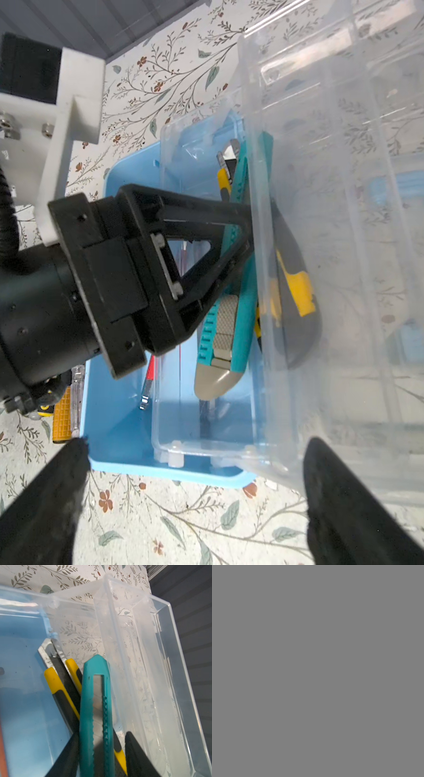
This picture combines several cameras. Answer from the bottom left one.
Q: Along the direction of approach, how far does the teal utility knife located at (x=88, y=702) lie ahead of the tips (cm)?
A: 1.1
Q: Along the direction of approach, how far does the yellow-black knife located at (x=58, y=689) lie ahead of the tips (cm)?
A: 1.9
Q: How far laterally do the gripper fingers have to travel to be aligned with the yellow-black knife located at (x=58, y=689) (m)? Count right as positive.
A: -0.034
